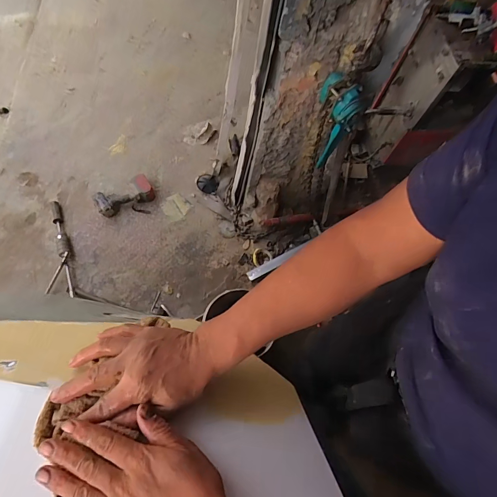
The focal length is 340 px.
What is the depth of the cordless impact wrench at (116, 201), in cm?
157.5
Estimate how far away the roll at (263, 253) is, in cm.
153.5
